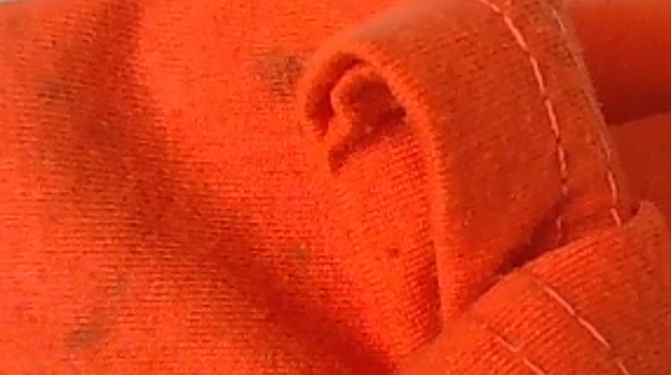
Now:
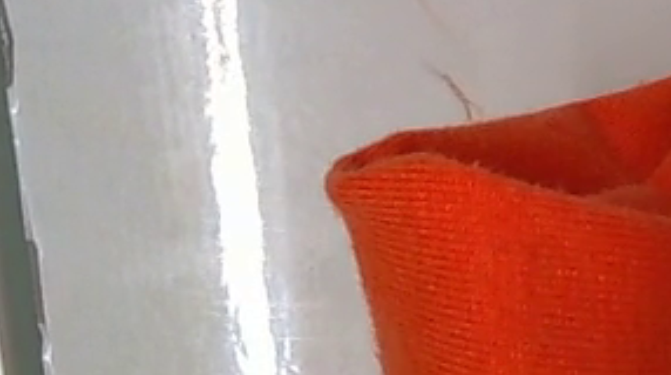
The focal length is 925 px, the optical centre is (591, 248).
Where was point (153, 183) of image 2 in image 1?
out of view
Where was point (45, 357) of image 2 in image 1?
out of view
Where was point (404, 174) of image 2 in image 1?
moved
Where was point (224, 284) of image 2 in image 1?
out of view
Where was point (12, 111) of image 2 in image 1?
out of view
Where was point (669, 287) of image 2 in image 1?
moved
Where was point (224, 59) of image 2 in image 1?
out of view
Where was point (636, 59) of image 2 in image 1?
out of view
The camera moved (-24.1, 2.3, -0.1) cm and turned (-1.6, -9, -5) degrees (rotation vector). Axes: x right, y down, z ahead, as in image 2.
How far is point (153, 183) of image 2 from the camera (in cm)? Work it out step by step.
Match in image 1: out of view, so can't triangulate
Depth by eye ≈ 13.2 cm
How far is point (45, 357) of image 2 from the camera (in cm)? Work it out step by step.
Match in image 1: out of view, so can't triangulate
Depth by eye ≈ 13.3 cm
